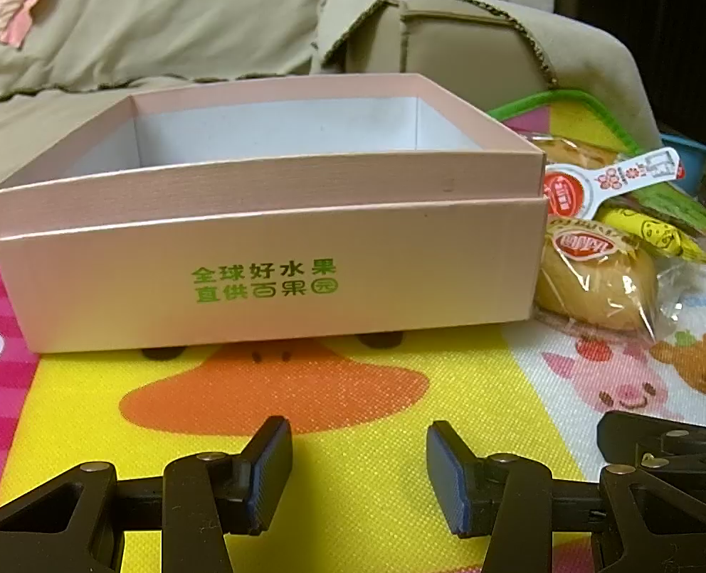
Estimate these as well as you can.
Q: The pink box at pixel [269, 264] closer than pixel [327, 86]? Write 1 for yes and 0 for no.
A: 1
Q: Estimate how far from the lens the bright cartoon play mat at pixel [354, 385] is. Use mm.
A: Looks like 183 millimeters.
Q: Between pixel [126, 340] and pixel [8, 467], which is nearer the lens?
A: Pixel [8, 467] sits closer.
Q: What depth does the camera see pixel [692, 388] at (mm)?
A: Approximately 193 millimeters.
